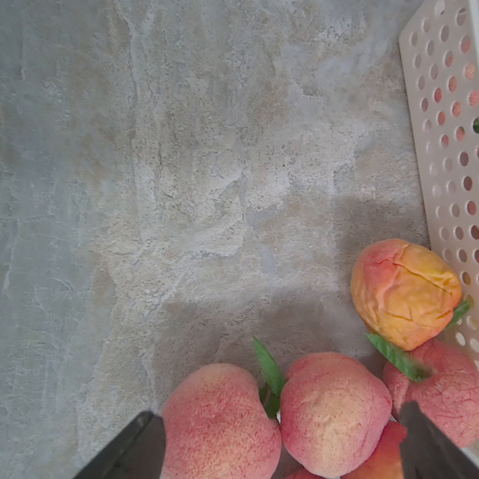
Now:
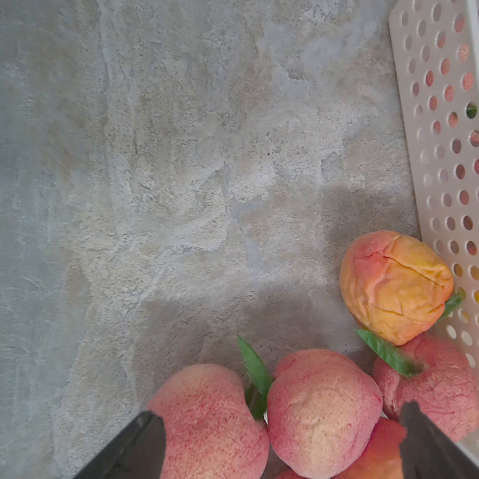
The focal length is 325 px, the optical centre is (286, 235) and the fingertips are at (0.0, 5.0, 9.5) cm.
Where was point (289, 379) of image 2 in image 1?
[301, 379]
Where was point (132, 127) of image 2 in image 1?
[157, 140]
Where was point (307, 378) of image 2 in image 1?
[319, 378]
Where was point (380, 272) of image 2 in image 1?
[390, 279]
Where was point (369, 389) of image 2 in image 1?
[379, 390]
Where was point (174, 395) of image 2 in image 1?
[194, 391]
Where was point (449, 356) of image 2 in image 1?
[458, 362]
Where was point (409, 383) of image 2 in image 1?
[418, 387]
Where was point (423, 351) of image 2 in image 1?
[432, 357]
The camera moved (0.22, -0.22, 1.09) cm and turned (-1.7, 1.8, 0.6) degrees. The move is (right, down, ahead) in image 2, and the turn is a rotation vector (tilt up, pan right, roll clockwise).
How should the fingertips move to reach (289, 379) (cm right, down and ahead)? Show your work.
Match in image 1: (301, 379)
Lens distortion: small
Without the rotation = (301, 379) rotated by (1.7, -1.8, -0.6) degrees = (292, 367)
Disparity in y = 367 - 379 = -12 px
Pixels from centre = 367 - 235 = 132 px
Depth = (focal length * move down - pixels from centre * move ahead) / disparity = (325 * (-0.22) - 132 * 1.09) / (-12) = (-71.5 - 143.88) / (-12) = -215.38 / (-12) = 17.9 cm
Right of the camera ≈ 0.2 cm
Down from the camera ≈ 7.4 cm
From the fingertips = (right, down, depth) - fingertips = (0.2, 7.4, 17.9) - (0.0, 5.0, 9.5) = (0.2, 2.4, 8.4) cm
Is that point where the fingertips would close? no
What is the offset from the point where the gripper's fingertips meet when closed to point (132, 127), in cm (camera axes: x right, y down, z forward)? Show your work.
Match in image 1: (157, 140)
Lens distortion: small
Without the rotation = (157, 140) rotated by (1.7, -1.8, -0.6) degrees = (143, 130)
Disparity in x = 143 - 132 = 11 px
Pixels from centre = 143 - 286 = -143 px
Depth = (focal length * move right - pixels from centre * move ahead) / disparity = (325 * 0.22 - (-143) * 1.09) / 11 = (71.5 - (-155.87)) / 11 = 227.37 / 11 = 20.7 cm
Right of the camera ≈ -9.8 cm
Down from the camera ≈ -6.5 cm
From the fingertips = (right, down, depth) - fingertips = (-9.8, -6.5, 20.7) - (0.0, 5.0, 9.5) = (-9.8, -11.5, 11.2) cm
Is that point where the fingertips would close? no
